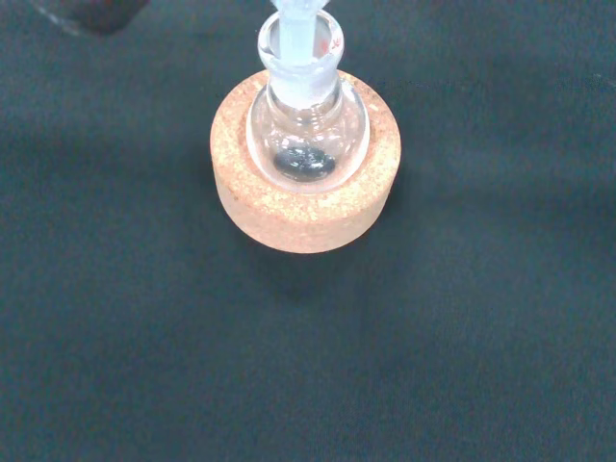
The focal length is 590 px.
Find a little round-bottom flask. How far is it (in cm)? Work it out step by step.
Location: (306, 122)
Edges: (253, 102), (362, 102)
Span in pixels = 362 - 253 = 109 px
Actual span: about 4.3 cm
Distance from the camera = focal length * actual span / span in pixels = 590 * 4.3 / 109 = 23.3 cm
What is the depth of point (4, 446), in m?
0.211
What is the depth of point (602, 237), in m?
0.266
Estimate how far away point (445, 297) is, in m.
0.248
